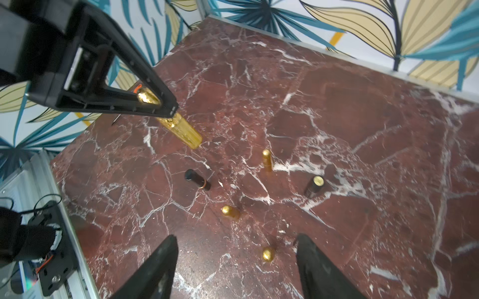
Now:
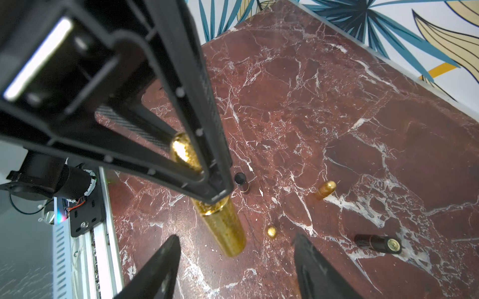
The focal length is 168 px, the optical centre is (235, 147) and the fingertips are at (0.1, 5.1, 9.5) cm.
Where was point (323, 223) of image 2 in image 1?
[277, 189]
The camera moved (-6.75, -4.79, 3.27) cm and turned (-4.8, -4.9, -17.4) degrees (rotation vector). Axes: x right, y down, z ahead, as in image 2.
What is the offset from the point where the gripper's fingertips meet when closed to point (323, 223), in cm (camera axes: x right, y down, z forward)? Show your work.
Same point in image 1: (277, 189)
Lens distortion: small
Corrected for the turn = (277, 189) rotated by (4.8, 4.9, 17.4) degrees = (279, 188)
Disparity in x = 279 - 323 = -44 px
Pixels from centre = 279 - 235 = 44 px
Depth = (focal length * move right - pixels from centre * move ahead) / disparity = (168 * (-6.75) - 44 * 3.27) / (-44) = (-1134 - 143.88) / (-44) = -1277.88 / (-44) = 29.0 cm
Right of the camera ≈ 15.3 cm
Down from the camera ≈ 12.1 cm
From the fingertips = (right, down, depth) - fingertips = (15.3, 12.1, 29.0) - (0.1, 5.1, 9.5) = (15.2, 7.0, 19.5) cm
Between the fingers? no
